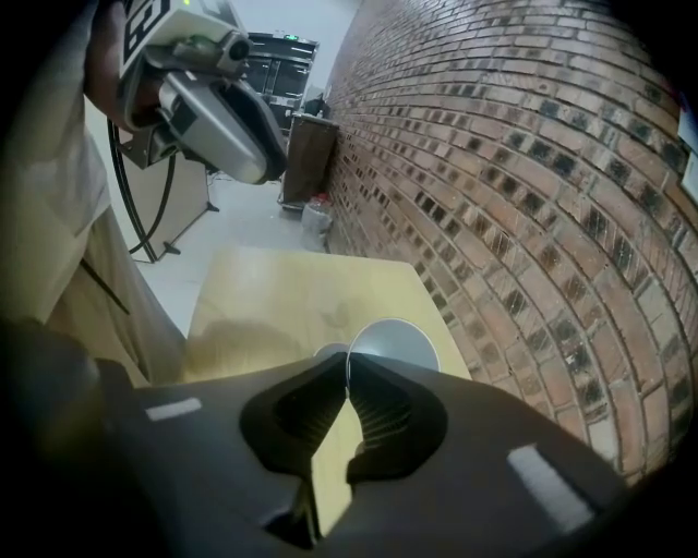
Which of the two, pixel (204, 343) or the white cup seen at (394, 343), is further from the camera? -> pixel (204, 343)
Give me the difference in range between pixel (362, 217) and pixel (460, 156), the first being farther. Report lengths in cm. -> 57.5 cm
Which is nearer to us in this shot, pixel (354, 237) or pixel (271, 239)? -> pixel (354, 237)
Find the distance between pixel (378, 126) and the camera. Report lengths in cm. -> 77.6 cm
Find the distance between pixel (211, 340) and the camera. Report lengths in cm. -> 22.2 cm
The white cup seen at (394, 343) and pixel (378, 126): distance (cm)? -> 113.7 cm
